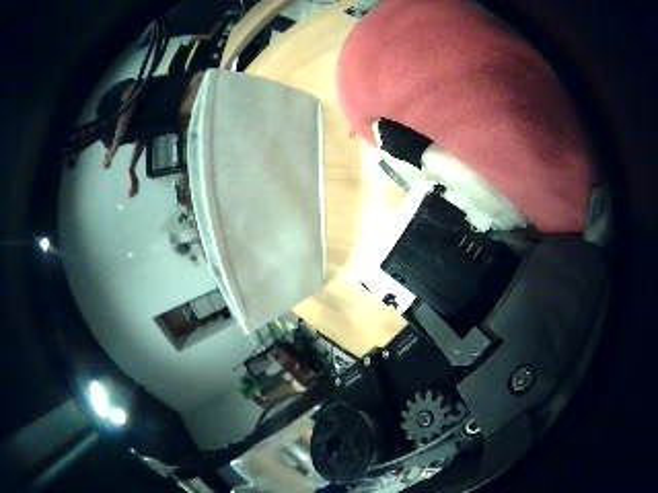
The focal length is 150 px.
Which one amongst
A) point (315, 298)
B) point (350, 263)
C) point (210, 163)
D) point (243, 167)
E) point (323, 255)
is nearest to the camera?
point (210, 163)

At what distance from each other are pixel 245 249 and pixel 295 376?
2446 millimetres

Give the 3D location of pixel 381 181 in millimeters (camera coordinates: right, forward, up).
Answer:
(60, 165, 69)

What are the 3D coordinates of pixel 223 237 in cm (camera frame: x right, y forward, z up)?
(-10.3, 13.2, 0.5)

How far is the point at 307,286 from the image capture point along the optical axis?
247mm

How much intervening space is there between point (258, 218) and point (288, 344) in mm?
2341

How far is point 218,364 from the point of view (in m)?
2.472

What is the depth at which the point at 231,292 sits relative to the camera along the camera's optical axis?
14.8 cm

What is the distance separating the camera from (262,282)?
0.179 meters

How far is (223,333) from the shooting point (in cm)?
253.6

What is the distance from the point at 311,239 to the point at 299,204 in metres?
0.057

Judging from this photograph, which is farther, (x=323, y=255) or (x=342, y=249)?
(x=323, y=255)

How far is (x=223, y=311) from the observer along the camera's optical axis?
9.045 ft

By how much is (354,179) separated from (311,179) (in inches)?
2.33

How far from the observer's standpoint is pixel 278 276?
197 millimetres

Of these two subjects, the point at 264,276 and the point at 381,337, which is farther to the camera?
the point at 381,337

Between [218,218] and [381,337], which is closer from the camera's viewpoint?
[218,218]

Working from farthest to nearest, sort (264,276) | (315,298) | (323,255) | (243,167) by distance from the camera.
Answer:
(315,298), (323,255), (264,276), (243,167)

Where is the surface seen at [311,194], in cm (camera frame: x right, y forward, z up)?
(-2.4, 20.9, 6.6)

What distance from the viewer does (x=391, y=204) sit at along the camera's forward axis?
16.6 centimetres

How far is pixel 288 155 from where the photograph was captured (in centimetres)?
16.6

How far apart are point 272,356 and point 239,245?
9.094 ft

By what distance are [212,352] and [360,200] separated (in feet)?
13.608
